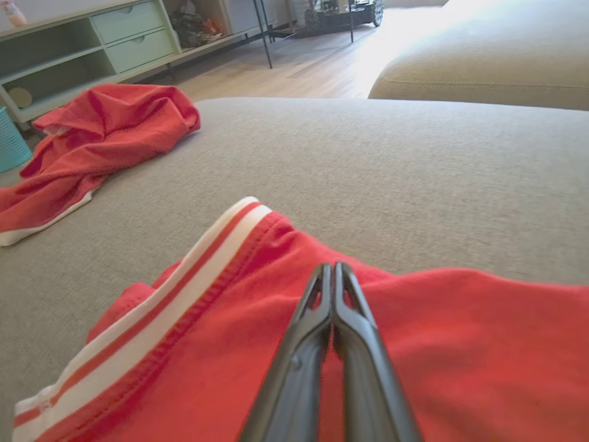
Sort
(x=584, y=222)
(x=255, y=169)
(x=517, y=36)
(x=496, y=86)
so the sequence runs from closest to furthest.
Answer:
(x=584, y=222) < (x=255, y=169) < (x=496, y=86) < (x=517, y=36)

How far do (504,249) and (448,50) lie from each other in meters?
0.519

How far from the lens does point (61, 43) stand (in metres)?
1.620

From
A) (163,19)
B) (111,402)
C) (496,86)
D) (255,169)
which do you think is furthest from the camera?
(163,19)

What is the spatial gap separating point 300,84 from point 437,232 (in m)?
1.603

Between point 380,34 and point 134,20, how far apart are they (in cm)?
155.8

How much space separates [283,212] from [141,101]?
222mm

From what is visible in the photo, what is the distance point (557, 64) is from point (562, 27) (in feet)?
0.726

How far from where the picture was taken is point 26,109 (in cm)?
153.5

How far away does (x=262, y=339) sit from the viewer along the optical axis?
11.1 cm

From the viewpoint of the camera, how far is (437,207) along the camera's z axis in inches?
6.81

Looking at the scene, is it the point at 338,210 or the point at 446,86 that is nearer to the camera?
the point at 338,210

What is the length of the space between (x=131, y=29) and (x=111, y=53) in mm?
173

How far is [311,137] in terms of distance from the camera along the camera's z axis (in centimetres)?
28.4

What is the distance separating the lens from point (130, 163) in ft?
1.025

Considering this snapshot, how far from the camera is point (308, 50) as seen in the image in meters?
2.111

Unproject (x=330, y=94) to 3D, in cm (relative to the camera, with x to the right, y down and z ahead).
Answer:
(17.0, -58.7, 140.7)

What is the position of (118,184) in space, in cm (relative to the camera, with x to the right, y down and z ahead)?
(-15.9, -3.3, 29.4)

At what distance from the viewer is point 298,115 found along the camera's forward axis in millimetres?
339

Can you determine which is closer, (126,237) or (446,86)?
(126,237)

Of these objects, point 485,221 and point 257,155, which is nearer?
point 485,221

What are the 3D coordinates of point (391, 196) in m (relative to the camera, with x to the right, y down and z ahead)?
(0.063, -0.015, 0.191)

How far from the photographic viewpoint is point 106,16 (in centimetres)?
158.5
